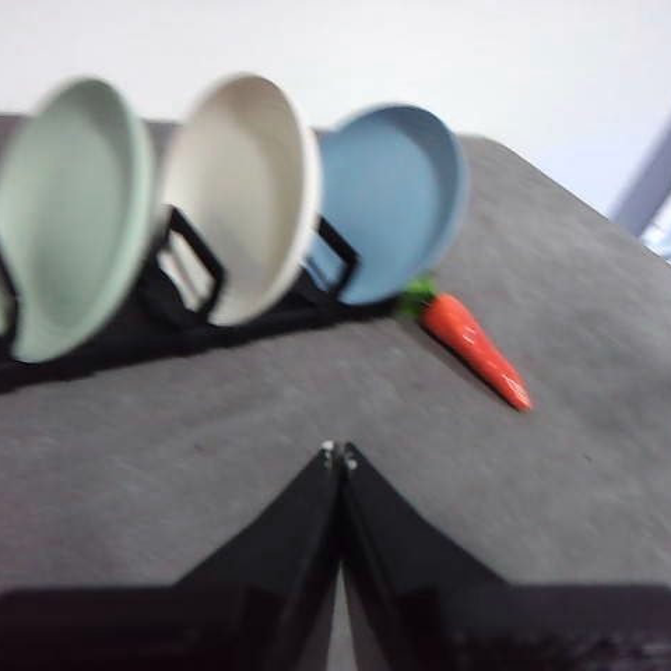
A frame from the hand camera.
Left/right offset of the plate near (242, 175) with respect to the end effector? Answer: 0.080 m left
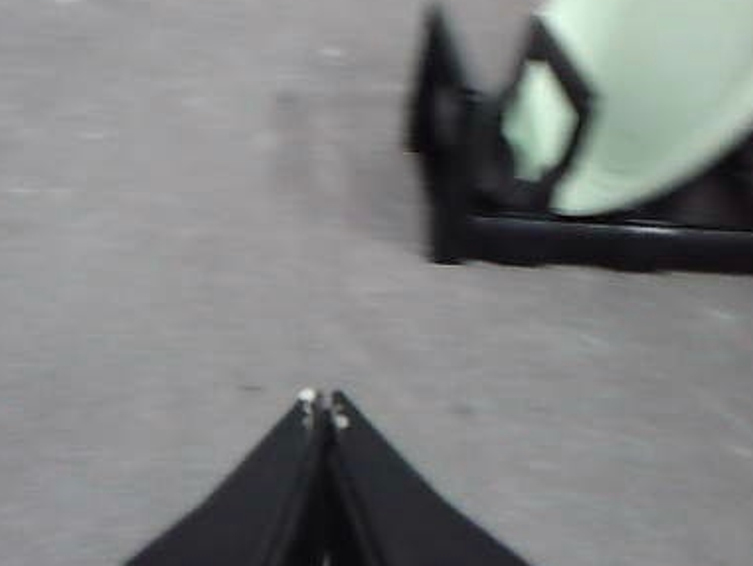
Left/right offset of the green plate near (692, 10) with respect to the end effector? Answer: 0.164 m right
